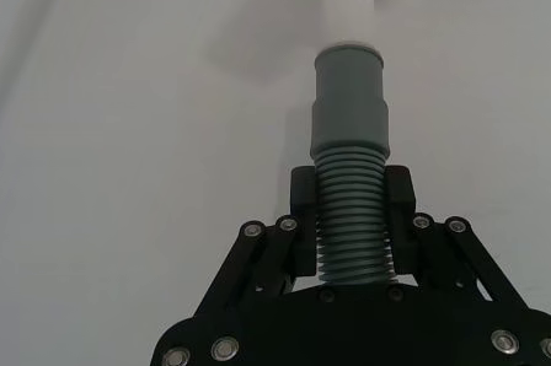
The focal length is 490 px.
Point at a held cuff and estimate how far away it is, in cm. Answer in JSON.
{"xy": [349, 95], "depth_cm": 16.1}
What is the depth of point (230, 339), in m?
0.10
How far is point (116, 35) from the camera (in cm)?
22.8
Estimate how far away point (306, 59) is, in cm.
21.8
